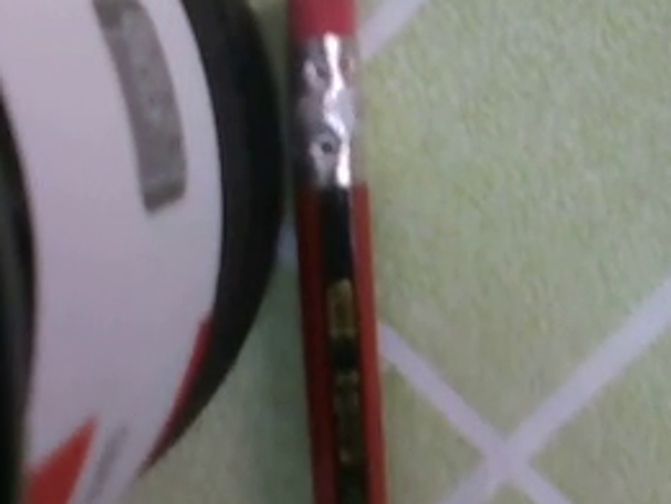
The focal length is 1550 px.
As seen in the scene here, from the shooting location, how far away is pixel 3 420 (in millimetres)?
67

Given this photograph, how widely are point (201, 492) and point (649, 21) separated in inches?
2.60

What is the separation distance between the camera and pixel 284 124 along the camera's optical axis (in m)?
0.153

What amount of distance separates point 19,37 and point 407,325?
0.077 metres

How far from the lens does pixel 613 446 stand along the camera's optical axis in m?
0.156

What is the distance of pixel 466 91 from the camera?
0.153 metres

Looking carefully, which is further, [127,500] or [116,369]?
[127,500]

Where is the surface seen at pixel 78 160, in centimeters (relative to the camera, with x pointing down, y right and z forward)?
(-0.5, -1.5, 9.0)

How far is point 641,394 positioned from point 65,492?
0.077m

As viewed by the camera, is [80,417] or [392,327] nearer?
[80,417]

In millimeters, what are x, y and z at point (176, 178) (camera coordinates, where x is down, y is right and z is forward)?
(-5, -12, 113)

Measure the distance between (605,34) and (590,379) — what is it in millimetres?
34

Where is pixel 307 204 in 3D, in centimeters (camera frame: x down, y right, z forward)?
(-0.5, -0.3, 15.0)

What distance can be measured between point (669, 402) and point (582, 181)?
0.024 metres

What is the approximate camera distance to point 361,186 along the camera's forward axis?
5.94 inches

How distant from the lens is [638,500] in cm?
15.7

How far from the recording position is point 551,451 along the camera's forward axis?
0.157 meters

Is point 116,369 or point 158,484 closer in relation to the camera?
point 116,369

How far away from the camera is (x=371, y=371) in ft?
0.503

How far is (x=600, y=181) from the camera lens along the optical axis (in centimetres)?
15.3
